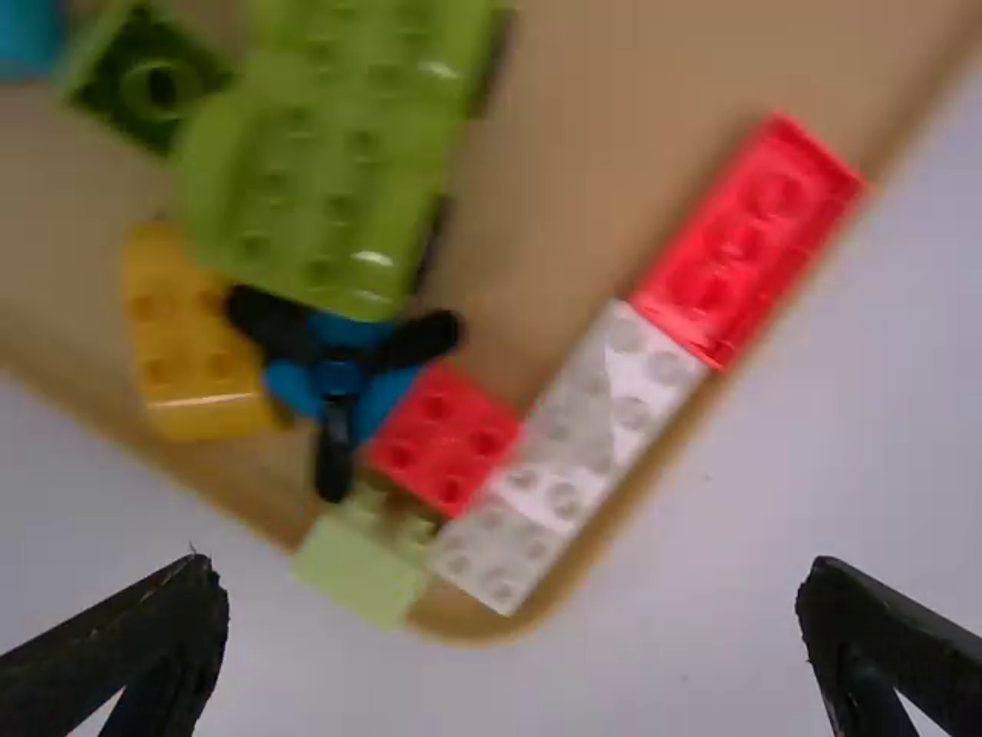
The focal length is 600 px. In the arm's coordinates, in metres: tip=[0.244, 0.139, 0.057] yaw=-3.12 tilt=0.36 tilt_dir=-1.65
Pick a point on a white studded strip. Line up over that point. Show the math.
White studded strip: pixel (560, 444)
Where the gripper would land: (497, 477)
Offset right in the picture: about 0.018 m
Offset up in the picture: about 0.007 m
Picture right, in the arm's axes = (cos(yaw), sin(yaw)) = (cos(-3.12), sin(-3.12)) = (-1.000, -0.022)
Picture up, in the arm's axes = (-sin(yaw), cos(yaw)) = (0.022, -1.000)
Move = offset right * picture right + offset up * picture up = 0.018 * (-1.000, -0.022) + 0.007 * (0.022, -1.000) = (-0.018, -0.007) m
Goal = tip + move = (0.244, 0.139) + (-0.018, -0.007) = (0.226, 0.132) m
Length of the move = sqrt((-0.018)^2 + (-0.007)^2) = 0.019 m
Lined up already (within 0.02 m)? 0.019 < 0.02, so yes
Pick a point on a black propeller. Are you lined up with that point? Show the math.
Black propeller: pixel (338, 378)
Where the gripper would land: (497, 477)
Offset right in the picture: about -0.039 m
Offset up in the picture: about 0.028 m
Picture right, in the arm's axes = (cos(yaw), sin(yaw)) = (cos(-3.12), sin(-3.12)) = (-1.000, -0.022)
Picture up, in the arm's axes = (-sin(yaw), cos(yaw)) = (0.022, -1.000)
Move = offset right * picture right + offset up * picture up = -0.039 * (-1.000, -0.022) + 0.028 * (0.022, -1.000) = (0.040, -0.027) m
Goal = tip + move = (0.244, 0.139) + (0.040, -0.027) = (0.284, 0.112) m
Length of the move = sqrt(0.040^2 + (-0.027)^2) = 0.048 m
Lined up (within 0.02 m)? 0.048 >= 0.02, so no
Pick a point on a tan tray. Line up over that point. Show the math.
Tan tray: pixel (904, 94)
Where the gripper would land: (497, 477)
Offset right in the picture: about 0.118 m
Offset up in the picture: about 0.105 m
Picture right, in the arm's axes = (cos(yaw), sin(yaw)) = (cos(-3.12), sin(-3.12)) = (-1.000, -0.022)
Picture up, in the arm's axes = (-sin(yaw), cos(yaw)) = (0.022, -1.000)
Move = offset right * picture right + offset up * picture up = 0.118 * (-1.000, -0.022) + 0.105 * (0.022, -1.000) = (-0.116, -0.108) m
Goal = tip + move = (0.244, 0.139) + (-0.116, -0.108) = (0.128, 0.031) m
Length of the move = sqrt((-0.116)^2 + (-0.108)^2) = 0.158 m
Lined up already (within 0.02 m)? 0.158 >= 0.02, so no
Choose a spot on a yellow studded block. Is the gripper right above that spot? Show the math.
Yellow studded block: pixel (191, 346)
Where the gripper would land: (497, 477)
Offset right in the picture: about -0.078 m
Offset up in the picture: about 0.037 m
Picture right, in the arm's axes = (cos(yaw), sin(yaw)) = (cos(-3.12), sin(-3.12)) = (-1.000, -0.022)
Picture up, in the arm's axes = (-sin(yaw), cos(yaw)) = (0.022, -1.000)
Move = offset right * picture right + offset up * picture up = -0.078 * (-1.000, -0.022) + 0.037 * (0.022, -1.000) = (0.079, -0.035) m
Goal = tip + move = (0.244, 0.139) + (0.079, -0.035) = (0.323, 0.104) m
Length of the move = sqrt(0.079^2 + (-0.035)^2) = 0.086 m
Lined up (within 0.02 m)? 0.086 >= 0.02, so no
